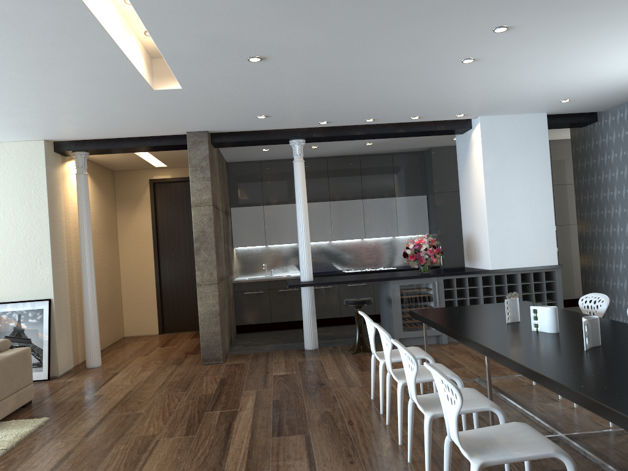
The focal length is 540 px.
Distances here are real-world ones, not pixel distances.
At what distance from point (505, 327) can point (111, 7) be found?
12.1 feet

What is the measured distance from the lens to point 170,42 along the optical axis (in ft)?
13.1

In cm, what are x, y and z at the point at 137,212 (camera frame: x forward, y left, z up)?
(981, 318, 41)

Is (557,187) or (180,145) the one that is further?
(557,187)

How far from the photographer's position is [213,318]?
6.97 metres

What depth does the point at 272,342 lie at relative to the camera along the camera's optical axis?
8.22 meters

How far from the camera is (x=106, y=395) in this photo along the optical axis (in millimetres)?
5738

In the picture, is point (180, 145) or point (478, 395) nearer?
point (478, 395)

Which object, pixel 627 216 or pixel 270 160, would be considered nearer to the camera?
pixel 627 216

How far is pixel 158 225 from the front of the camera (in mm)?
9913

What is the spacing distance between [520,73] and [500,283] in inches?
123

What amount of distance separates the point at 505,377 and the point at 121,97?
4.64m

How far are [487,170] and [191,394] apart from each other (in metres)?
4.69

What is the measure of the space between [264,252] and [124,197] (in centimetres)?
271

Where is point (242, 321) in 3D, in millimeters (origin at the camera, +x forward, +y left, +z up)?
(9253, 1216, -1455)

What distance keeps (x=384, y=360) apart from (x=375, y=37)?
260cm

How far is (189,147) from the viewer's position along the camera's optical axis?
22.9ft

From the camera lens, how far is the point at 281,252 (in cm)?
1010

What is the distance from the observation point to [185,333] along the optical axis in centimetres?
976

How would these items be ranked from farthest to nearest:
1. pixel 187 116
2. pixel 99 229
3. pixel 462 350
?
pixel 99 229 > pixel 462 350 > pixel 187 116

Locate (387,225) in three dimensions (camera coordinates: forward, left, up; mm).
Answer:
(9869, -1341, 184)

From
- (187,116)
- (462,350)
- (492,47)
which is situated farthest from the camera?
(462,350)

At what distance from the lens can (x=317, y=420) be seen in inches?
176
